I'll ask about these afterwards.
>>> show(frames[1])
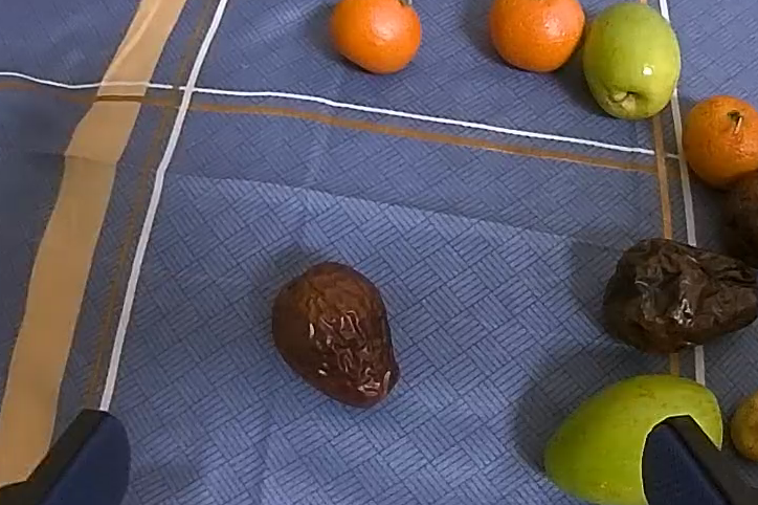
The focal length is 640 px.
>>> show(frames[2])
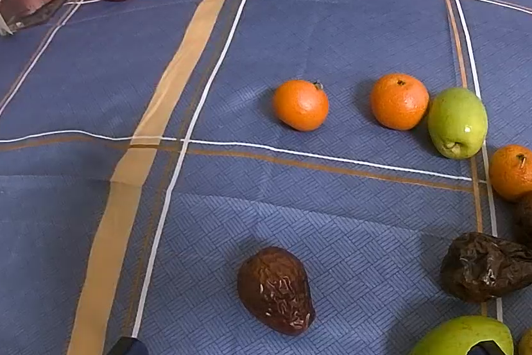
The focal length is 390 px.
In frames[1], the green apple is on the right.
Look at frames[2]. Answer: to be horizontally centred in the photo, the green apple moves left.
